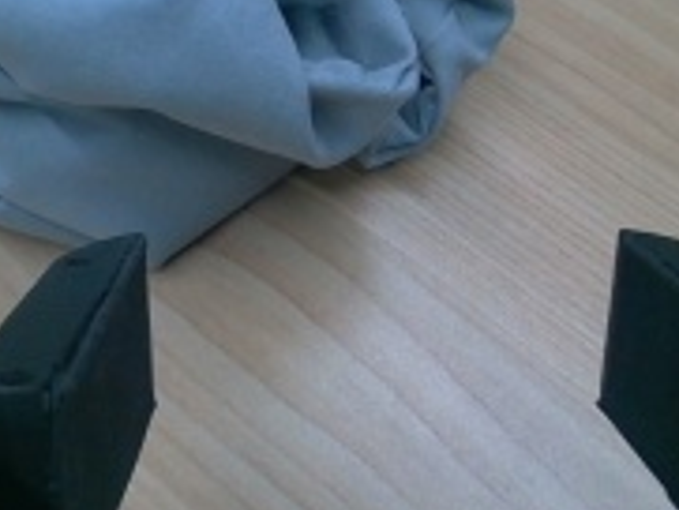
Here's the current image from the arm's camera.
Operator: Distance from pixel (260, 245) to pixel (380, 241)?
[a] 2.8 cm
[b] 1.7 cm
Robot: [a]
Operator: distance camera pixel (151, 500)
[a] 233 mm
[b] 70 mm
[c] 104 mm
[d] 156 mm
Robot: [d]
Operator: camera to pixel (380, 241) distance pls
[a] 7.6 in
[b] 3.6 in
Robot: [a]
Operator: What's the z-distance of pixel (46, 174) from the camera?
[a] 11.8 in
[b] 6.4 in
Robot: [b]
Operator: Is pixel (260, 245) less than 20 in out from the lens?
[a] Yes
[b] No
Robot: [a]
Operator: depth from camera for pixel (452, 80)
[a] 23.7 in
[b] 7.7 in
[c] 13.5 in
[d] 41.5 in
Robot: [b]
